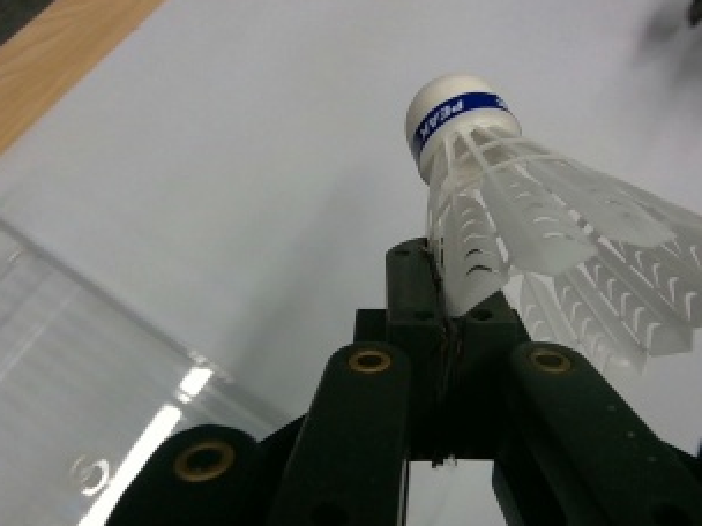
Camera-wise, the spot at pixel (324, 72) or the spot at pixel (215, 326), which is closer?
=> spot at pixel (215, 326)
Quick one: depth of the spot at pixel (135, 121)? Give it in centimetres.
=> 35.3
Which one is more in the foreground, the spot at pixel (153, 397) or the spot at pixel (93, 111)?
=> spot at pixel (153, 397)
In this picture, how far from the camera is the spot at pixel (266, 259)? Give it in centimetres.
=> 31.1
